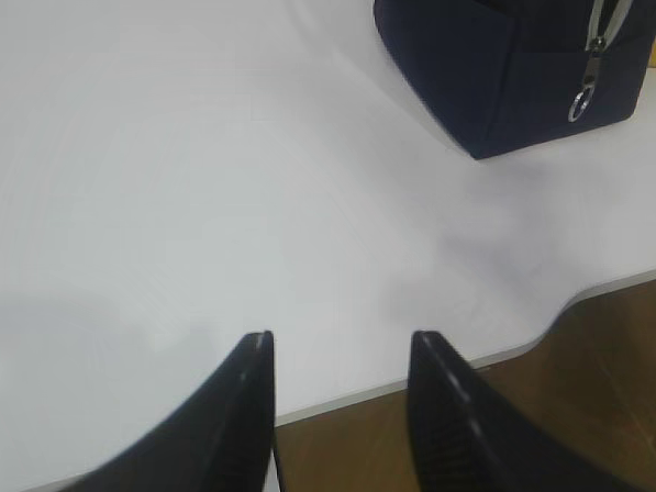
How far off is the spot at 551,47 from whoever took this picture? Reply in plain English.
It's 356 mm away.
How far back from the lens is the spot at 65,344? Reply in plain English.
It's about 380 mm away.
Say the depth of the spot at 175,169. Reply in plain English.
The camera is 463 mm from the spot at 175,169.
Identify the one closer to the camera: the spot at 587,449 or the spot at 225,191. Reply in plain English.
The spot at 225,191.
